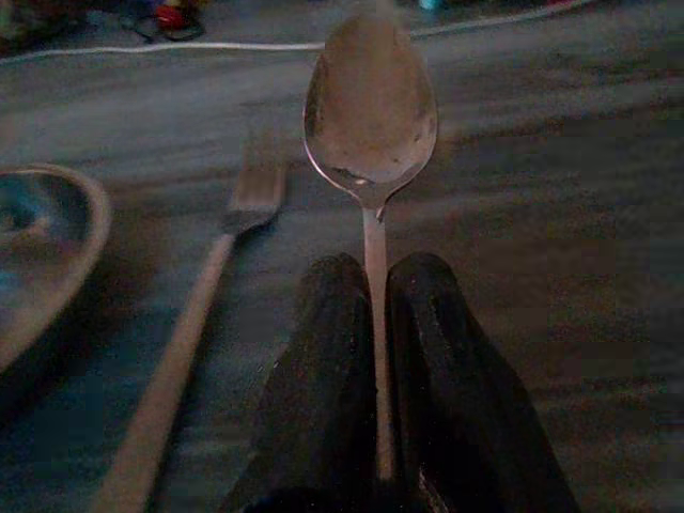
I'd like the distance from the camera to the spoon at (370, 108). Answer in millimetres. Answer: 130 millimetres
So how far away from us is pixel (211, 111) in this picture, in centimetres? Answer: 24.2 centimetres
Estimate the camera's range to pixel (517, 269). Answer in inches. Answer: 5.1 inches
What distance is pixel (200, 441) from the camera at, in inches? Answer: 4.1 inches
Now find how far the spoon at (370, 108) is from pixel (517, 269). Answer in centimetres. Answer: 6.6 centimetres
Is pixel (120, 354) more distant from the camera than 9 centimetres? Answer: yes
